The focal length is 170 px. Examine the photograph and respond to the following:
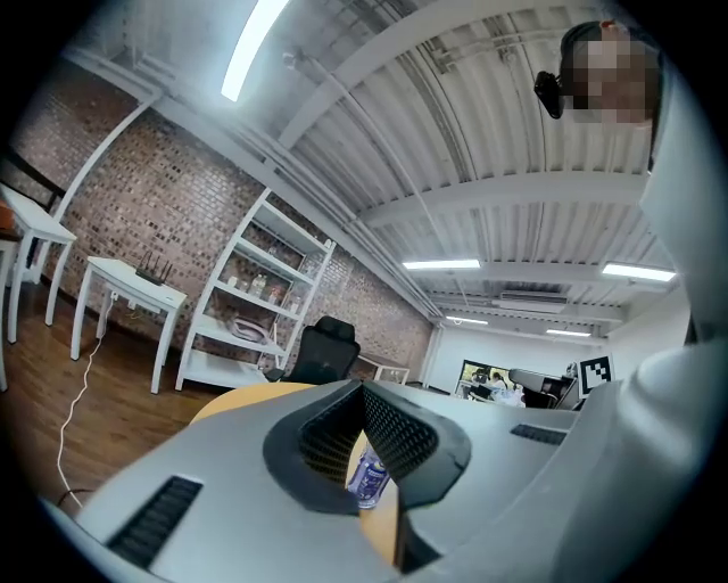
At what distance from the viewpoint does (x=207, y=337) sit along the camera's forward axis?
148.9 centimetres

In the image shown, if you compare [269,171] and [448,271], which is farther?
[448,271]

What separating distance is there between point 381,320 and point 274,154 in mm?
3462

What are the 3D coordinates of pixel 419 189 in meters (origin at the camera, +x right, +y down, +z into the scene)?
(0.699, -1.274, 1.912)

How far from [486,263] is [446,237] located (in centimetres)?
91.5

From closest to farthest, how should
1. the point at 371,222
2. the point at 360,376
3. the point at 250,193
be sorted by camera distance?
1. the point at 250,193
2. the point at 371,222
3. the point at 360,376

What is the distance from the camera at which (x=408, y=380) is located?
514.4 cm

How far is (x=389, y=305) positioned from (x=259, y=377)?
2985 mm

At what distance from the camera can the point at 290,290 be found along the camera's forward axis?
2190mm

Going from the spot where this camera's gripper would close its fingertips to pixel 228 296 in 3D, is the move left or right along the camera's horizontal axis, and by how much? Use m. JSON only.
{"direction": "left", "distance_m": 1.545}

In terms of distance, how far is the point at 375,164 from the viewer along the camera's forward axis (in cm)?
176.9

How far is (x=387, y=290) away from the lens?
3859 mm

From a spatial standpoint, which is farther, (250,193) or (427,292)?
(427,292)

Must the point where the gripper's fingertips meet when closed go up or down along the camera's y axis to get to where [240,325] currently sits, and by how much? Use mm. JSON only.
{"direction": "down", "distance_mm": 249}

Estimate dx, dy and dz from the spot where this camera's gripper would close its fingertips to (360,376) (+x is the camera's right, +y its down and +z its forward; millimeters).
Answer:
(-73, 1724, 3275)

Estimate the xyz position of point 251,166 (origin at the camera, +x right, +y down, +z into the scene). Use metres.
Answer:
(-1.397, -1.571, 1.660)

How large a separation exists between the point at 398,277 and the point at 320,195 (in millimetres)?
2333

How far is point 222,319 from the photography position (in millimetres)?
1626

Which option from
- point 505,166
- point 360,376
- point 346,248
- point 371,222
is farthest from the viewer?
point 360,376

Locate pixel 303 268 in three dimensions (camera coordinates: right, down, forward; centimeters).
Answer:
(-84.0, -32.7, 232.6)

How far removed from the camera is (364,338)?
11.215ft

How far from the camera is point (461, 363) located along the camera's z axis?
495.1 centimetres

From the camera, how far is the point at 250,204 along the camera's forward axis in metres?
1.764

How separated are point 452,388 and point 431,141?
625.0 cm

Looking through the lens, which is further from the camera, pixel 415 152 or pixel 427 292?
pixel 427 292

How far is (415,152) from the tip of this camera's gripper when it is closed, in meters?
2.090

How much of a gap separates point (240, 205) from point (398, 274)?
2.927m
